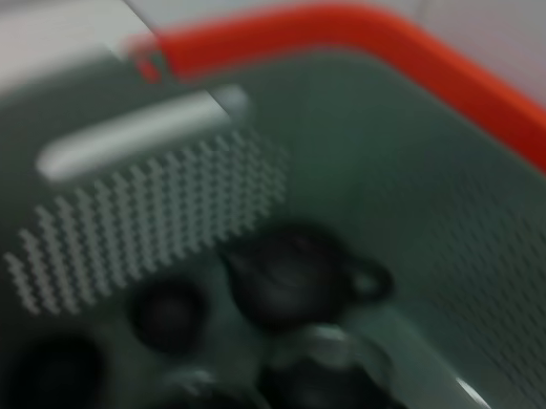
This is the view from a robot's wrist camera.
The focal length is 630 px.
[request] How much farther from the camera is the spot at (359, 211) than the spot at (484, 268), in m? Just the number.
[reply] 0.069
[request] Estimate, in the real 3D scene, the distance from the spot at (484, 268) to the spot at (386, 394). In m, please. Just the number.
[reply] 0.086
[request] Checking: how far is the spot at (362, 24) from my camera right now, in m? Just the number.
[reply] 0.333
